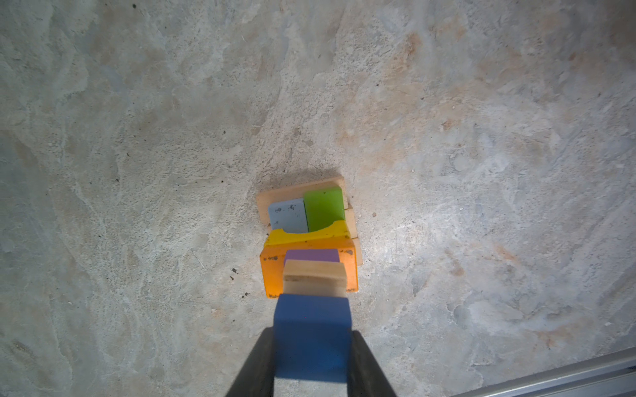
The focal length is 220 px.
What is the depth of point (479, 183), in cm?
18.8
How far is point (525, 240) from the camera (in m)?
0.197
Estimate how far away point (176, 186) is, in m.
0.202
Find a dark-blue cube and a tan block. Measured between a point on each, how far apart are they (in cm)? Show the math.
Dark-blue cube: at (312, 320), depth ≈ 8.6 cm
Tan block: at (310, 277), depth ≈ 10.4 cm
Offset in the image plane ≈ 1.0 cm
Depth offset = 10.4 − 8.6 = 1.8 cm
Straight-line distance = √(offset in the image plane² + depth offset²) = √(1.0² + 1.8²) = 2.1 cm
